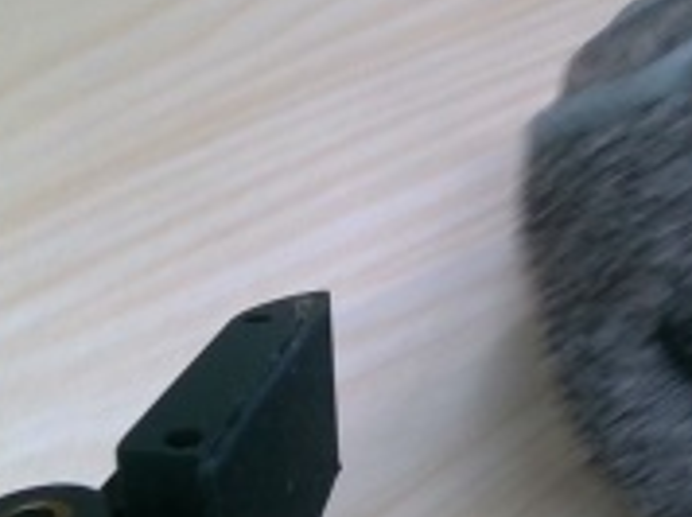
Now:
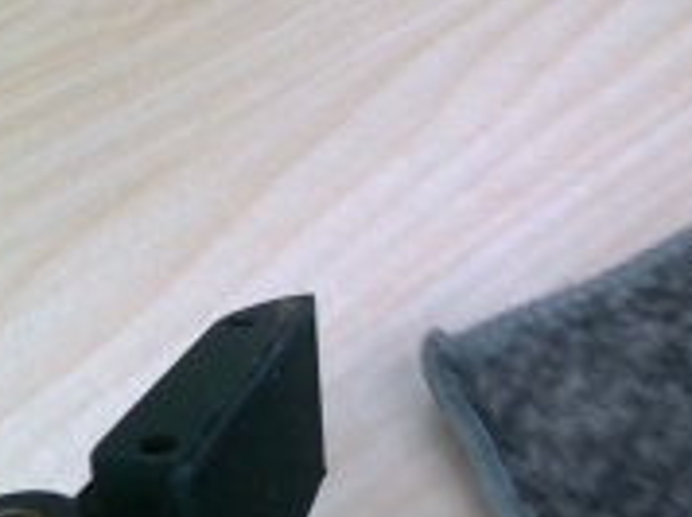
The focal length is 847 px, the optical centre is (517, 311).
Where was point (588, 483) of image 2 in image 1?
hidden
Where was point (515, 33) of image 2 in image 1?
out of view
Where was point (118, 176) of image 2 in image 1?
out of view
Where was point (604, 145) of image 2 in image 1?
[356, 73]
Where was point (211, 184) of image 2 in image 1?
out of view
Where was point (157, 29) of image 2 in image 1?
out of view
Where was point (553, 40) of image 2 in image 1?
out of view
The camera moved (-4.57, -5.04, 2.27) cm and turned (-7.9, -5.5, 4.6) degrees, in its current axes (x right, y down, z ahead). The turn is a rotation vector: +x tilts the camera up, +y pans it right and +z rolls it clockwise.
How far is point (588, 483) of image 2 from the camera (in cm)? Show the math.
Match in image 1: hidden, so can't triangulate
Estimated depth ≈ 15.2 cm
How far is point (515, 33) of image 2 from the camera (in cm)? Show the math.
Match in image 1: out of view, so can't triangulate
Estimated depth ≈ 19.7 cm
